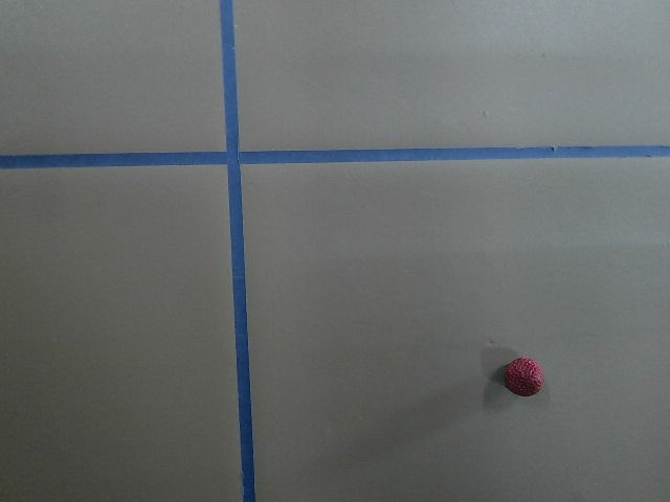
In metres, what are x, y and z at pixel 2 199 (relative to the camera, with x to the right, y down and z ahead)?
(-0.242, -0.040, 0.353)

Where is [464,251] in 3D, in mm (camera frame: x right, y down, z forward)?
(106, -2, 400)

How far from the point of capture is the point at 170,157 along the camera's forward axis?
367 millimetres

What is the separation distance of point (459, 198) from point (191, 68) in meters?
0.23

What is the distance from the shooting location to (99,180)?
14.22 inches

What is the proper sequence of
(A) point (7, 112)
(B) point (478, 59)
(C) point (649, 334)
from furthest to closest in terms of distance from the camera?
(C) point (649, 334)
(B) point (478, 59)
(A) point (7, 112)

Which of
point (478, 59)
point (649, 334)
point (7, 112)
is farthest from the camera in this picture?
point (649, 334)

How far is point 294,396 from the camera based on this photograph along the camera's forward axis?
1.267 ft

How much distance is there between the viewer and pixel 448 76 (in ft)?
1.29

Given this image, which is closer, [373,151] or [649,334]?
[373,151]

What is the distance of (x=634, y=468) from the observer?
0.43m

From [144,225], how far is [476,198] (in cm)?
26.2

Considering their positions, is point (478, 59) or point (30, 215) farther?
point (478, 59)

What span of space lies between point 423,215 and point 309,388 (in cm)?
16.6

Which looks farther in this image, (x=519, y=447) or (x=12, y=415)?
(x=519, y=447)

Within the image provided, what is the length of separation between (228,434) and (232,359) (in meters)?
0.06

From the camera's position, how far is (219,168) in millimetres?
372

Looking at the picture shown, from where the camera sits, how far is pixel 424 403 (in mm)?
401

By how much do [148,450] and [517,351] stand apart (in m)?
0.31

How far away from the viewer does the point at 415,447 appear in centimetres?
40.1

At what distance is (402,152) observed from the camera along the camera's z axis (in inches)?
15.36

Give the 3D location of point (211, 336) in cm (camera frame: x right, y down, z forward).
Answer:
(-9.5, 6.4, 37.6)

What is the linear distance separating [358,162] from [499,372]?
0.692ft
